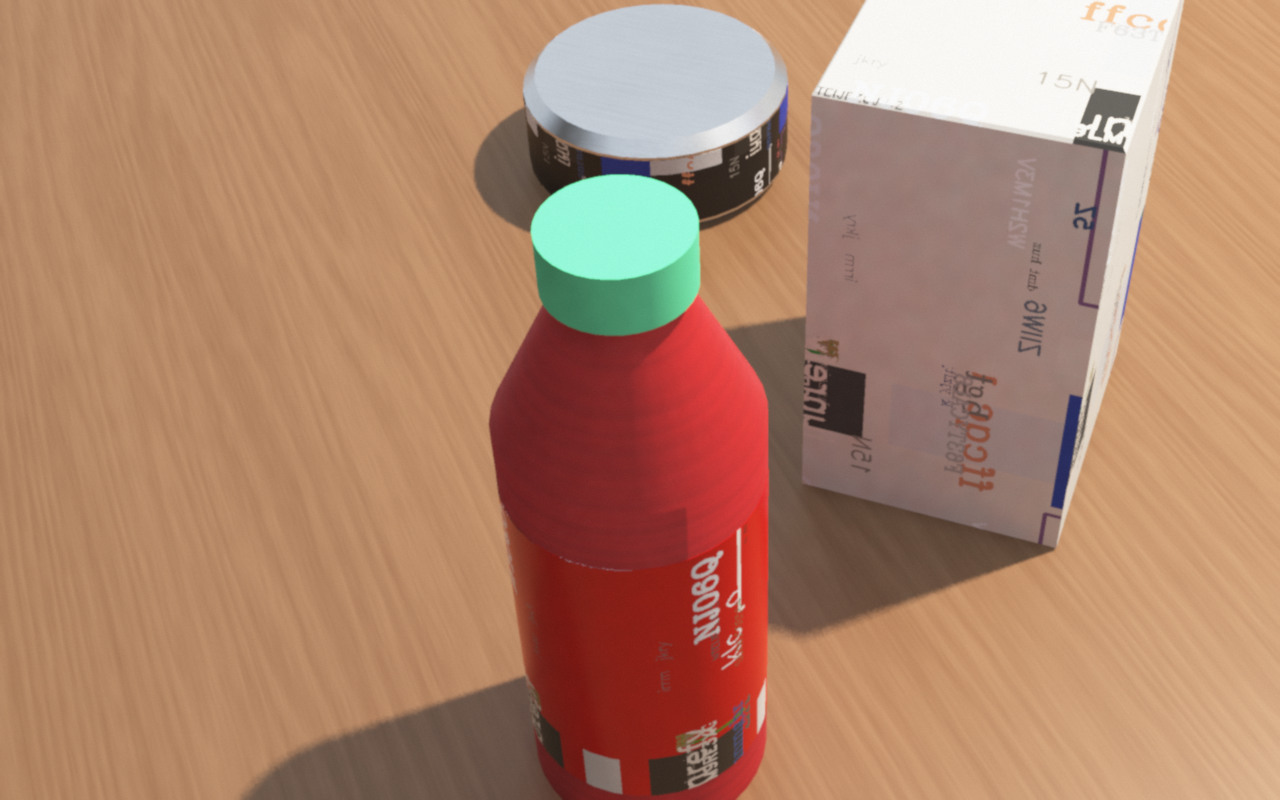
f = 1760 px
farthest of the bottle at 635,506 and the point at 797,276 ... The point at 797,276
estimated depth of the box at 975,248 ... 40.2 centimetres
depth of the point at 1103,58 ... 39.4 centimetres
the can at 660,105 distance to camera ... 54.9 centimetres
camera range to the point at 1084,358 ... 41.1 centimetres
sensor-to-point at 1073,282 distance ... 39.8 centimetres
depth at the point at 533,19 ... 65.3 centimetres
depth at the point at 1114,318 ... 46.2 centimetres
